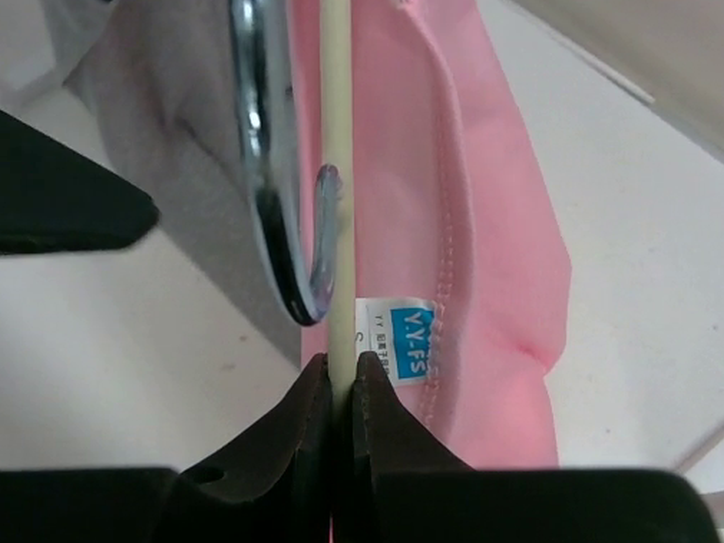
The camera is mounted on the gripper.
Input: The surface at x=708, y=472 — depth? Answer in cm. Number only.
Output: 45.2
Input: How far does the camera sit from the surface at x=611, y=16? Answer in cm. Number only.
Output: 63.0
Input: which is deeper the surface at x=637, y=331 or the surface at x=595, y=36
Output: surface at x=595, y=36
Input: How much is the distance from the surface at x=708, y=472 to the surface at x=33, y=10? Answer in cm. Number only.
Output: 80.5
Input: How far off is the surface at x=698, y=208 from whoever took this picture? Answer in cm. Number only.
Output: 57.5
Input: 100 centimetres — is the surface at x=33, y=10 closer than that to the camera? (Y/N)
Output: Y.
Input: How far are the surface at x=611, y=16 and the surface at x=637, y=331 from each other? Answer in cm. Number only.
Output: 35.8
